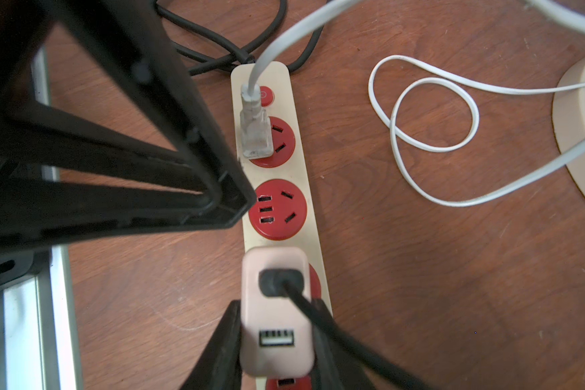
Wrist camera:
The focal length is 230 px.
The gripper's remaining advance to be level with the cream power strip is 4.6cm.
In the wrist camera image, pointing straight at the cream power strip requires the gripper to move up.
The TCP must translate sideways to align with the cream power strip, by 0.2cm left.
